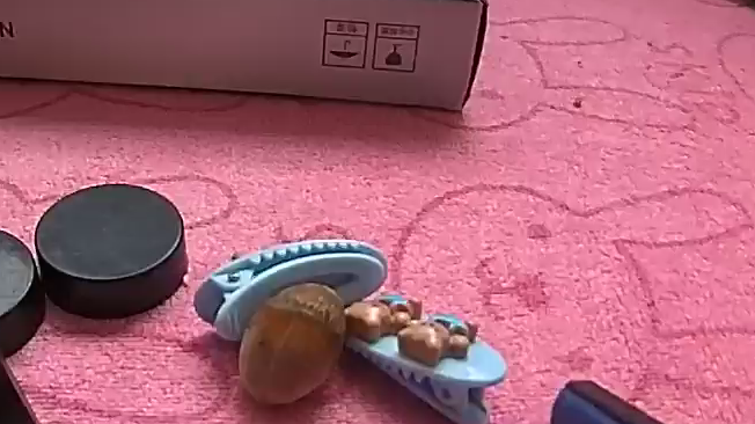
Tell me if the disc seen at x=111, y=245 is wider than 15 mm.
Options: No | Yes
Yes
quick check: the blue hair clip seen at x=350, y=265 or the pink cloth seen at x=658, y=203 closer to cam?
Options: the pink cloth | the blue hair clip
the blue hair clip
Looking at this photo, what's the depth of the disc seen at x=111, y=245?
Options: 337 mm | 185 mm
185 mm
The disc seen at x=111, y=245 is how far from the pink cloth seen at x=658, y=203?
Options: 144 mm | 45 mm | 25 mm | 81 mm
144 mm
